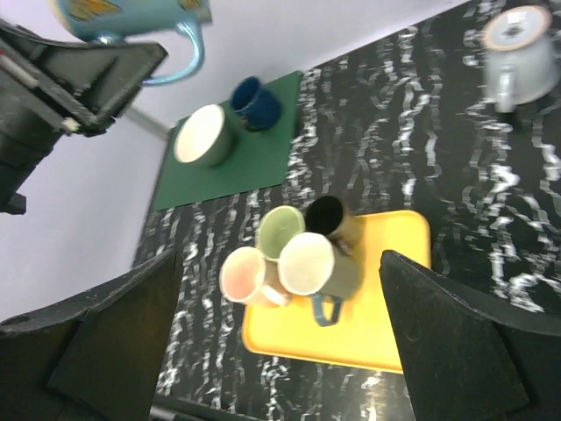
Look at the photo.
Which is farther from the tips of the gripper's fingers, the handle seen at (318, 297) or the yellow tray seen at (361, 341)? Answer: the yellow tray
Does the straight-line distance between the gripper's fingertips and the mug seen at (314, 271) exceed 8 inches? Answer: yes
